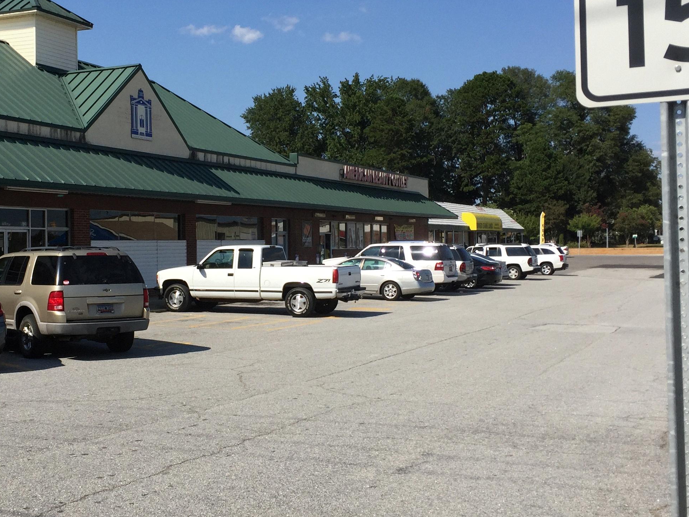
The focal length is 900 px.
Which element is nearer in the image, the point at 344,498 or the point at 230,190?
the point at 344,498

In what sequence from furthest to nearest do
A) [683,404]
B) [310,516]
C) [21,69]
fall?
1. [21,69]
2. [310,516]
3. [683,404]

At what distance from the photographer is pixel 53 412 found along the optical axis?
32.3ft

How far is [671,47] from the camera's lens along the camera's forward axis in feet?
8.91

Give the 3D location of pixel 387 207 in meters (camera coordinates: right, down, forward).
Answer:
(2.31, -2.75, 49.16)

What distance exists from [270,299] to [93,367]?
35.4ft

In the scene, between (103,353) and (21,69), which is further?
(21,69)

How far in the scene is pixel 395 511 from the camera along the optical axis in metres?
6.17

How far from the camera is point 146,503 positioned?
6269 millimetres

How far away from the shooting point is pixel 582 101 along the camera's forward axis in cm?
286

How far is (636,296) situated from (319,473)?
26.2 m

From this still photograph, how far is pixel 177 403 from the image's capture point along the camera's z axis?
409 inches

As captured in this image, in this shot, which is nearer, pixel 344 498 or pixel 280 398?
pixel 344 498

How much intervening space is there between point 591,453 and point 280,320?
15141 millimetres

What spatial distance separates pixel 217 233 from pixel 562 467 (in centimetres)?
2730

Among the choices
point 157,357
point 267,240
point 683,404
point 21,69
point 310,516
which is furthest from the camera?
point 267,240

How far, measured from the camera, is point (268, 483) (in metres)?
6.83

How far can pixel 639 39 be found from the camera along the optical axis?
276 centimetres

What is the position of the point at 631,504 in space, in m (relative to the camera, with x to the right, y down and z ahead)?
(1.97, 1.70, 6.51)

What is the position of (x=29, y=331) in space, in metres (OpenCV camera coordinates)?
(-5.44, 1.27, 15.18)

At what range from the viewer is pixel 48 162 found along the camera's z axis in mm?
24410

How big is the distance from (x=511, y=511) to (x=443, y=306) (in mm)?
21054

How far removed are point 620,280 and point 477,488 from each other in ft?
127
